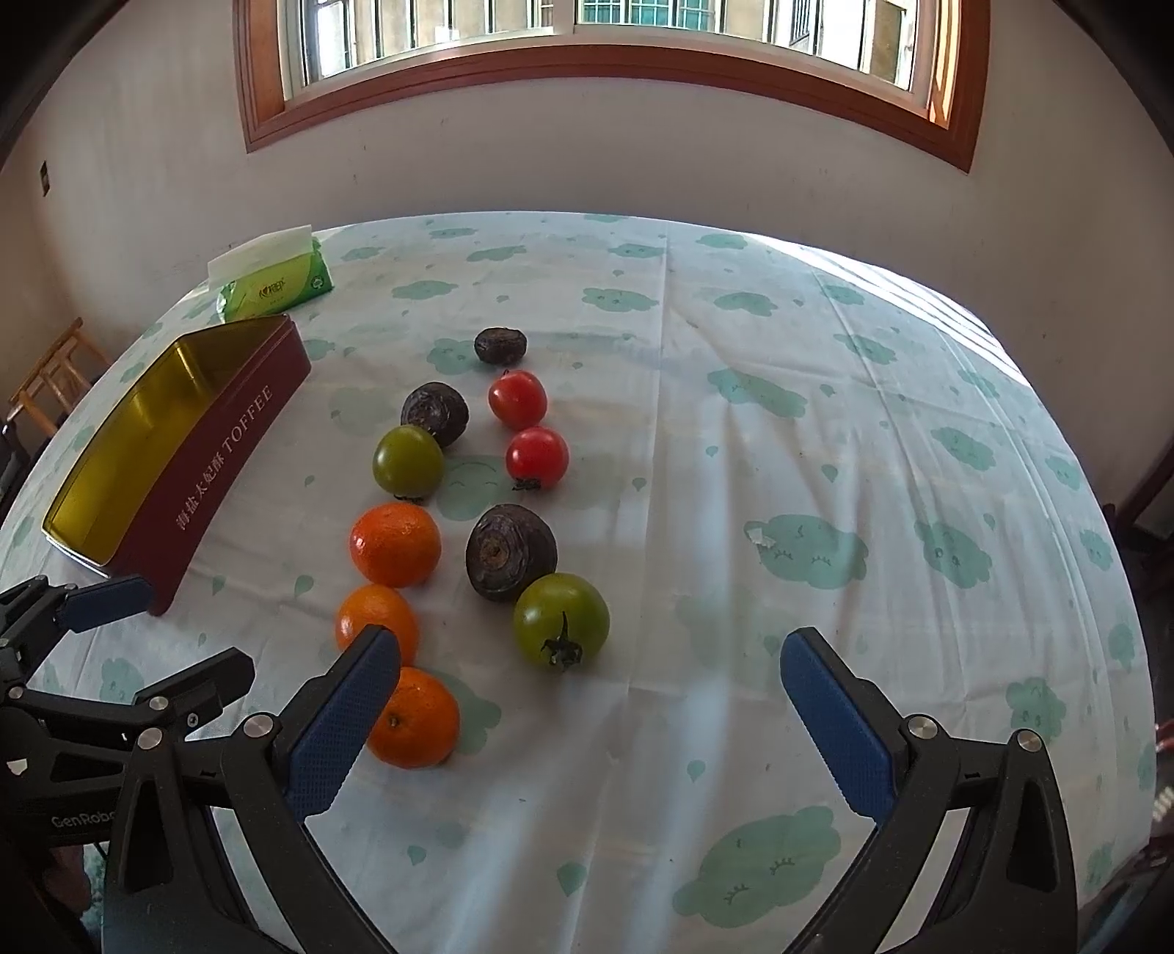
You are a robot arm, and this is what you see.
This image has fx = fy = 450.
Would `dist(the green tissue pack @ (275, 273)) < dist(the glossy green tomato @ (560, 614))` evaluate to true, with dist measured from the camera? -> no
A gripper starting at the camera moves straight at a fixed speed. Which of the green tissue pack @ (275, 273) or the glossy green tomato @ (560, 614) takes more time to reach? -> the green tissue pack
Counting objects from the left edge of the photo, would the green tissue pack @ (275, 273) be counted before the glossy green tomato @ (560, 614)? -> yes
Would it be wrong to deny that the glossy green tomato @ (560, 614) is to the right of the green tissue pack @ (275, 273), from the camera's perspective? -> yes
